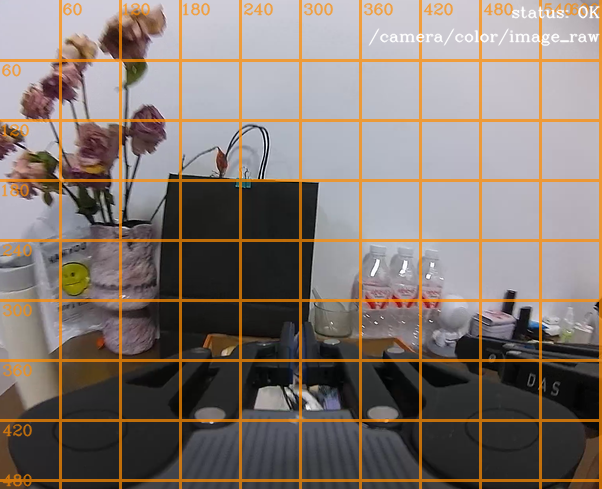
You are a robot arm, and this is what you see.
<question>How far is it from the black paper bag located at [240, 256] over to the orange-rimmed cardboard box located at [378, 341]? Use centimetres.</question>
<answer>Measured point to point, the black paper bag located at [240, 256] and the orange-rimmed cardboard box located at [378, 341] are 28.1cm apart.</answer>
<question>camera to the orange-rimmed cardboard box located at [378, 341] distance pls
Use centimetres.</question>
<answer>Seen from the camera, the orange-rimmed cardboard box located at [378, 341] lies at a depth of 49.0cm.</answer>
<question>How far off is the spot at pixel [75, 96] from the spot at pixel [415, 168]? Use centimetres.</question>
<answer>The vector from the spot at pixel [415, 168] to the spot at pixel [75, 96] has a length of 63.6cm.</answer>
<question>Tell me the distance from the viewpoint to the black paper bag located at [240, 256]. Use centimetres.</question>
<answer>In this image, the depth of the black paper bag located at [240, 256] is roughly 46.3cm.</answer>
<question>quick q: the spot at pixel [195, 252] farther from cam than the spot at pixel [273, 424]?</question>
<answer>yes</answer>
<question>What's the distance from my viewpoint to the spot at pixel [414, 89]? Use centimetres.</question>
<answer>The camera is separated from the spot at pixel [414, 89] by 56.0cm.</answer>
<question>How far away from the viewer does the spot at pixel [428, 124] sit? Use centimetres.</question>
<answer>The depth of the spot at pixel [428, 124] is 57.4cm.</answer>
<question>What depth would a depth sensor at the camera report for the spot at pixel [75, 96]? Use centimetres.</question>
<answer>The camera is separated from the spot at pixel [75, 96] by 28.5cm.</answer>
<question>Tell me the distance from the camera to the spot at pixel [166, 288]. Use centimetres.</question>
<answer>By my estimate, the spot at pixel [166, 288] is 44.8cm from the camera.</answer>
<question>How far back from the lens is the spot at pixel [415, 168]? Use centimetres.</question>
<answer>By my estimate, the spot at pixel [415, 168] is 58.4cm from the camera.</answer>
